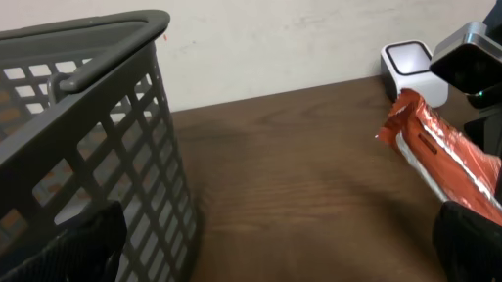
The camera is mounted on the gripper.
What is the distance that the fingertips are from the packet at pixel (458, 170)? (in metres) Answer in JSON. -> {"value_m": 0.143}
